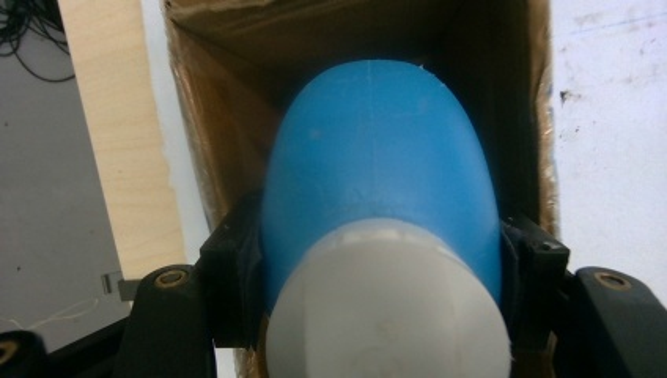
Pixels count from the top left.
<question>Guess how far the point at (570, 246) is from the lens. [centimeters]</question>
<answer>I'd estimate 24.2 cm.</answer>
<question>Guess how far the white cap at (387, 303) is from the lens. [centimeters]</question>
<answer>I'd estimate 5.4 cm.</answer>
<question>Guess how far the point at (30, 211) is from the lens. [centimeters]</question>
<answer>I'd estimate 102.4 cm.</answer>
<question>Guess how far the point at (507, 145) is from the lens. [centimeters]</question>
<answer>I'd estimate 8.3 cm.</answer>
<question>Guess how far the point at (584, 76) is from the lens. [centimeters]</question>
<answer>I'd estimate 22.7 cm.</answer>
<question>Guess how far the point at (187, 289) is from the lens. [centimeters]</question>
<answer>I'd estimate 6.6 cm.</answer>
